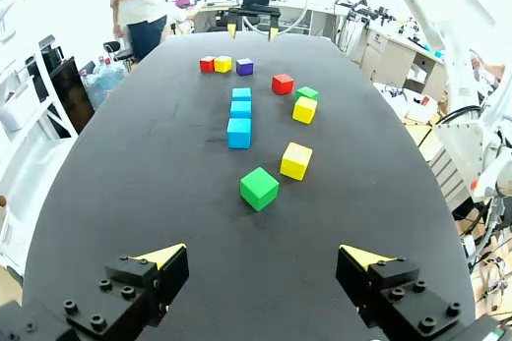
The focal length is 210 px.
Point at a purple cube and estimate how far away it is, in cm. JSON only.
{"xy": [244, 65], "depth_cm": 41.2}
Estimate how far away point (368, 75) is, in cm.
177.9
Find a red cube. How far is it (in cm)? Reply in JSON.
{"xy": [282, 82], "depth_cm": 36.4}
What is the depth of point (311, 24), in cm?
219.2
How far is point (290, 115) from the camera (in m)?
0.345
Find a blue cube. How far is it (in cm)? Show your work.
Pixel: (239, 128)
Endpoints: (238, 118), (238, 147)
Apparent size = 147 - 118 = 29 px
True size: about 4.1 cm
Depth = focal length * true size / apparent size = 210 * 4.1 / 29 = 29.7 cm
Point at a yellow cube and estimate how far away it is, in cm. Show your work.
Pixel: (296, 157)
Endpoints: (289, 177), (300, 145)
Apparent size = sqrt((300 - 289)^2 + (177 - 145)^2) = 34 px
True size: about 4.2 cm
Depth = focal length * true size / apparent size = 210 * 4.2 / 34 = 25.9 cm
